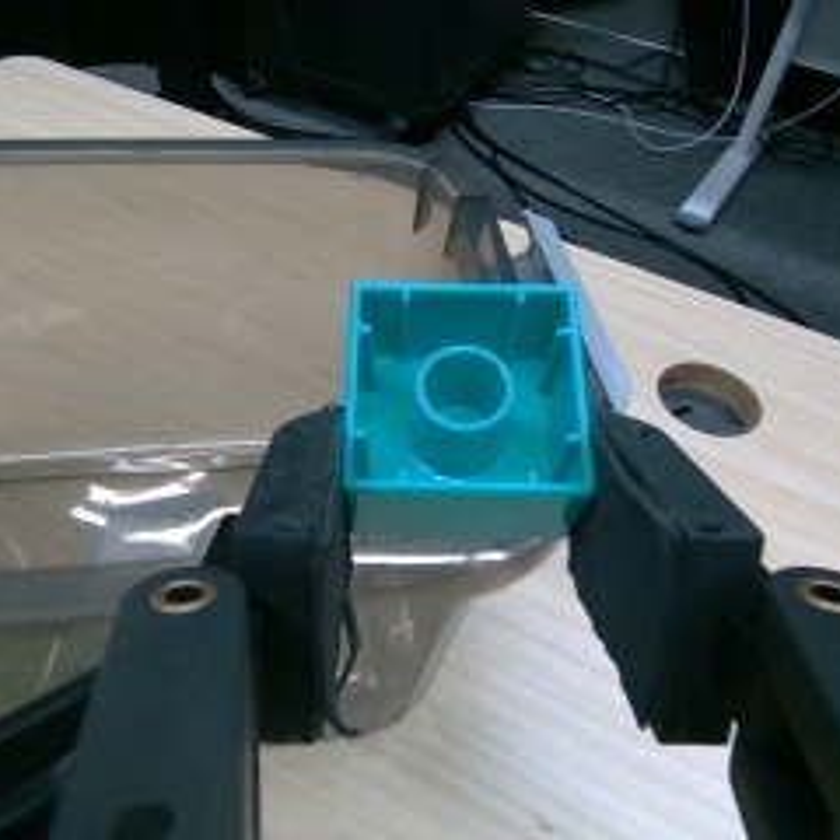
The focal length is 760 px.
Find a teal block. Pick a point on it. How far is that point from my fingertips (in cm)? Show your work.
Where the fingertips would meet: at (458, 463), depth ~ 11.2 cm
Teal block: at (467, 463), depth ~ 9.7 cm
Forward = object depth - fingertip depth = 9.7 - 11.2 = -1.5 cm
Right of the fingertips ~ 0.0 cm
Down from the fingertips ~ -0.1 cm
Total distance = sqrt(forward**2 + right**2 + down**2) = sqrt((-1.5)**2 + 0.0**2 + (-0.1)**2) = 1.5 cm
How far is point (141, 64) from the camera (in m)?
1.68
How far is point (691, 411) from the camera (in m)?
0.38
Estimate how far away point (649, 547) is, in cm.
7.6
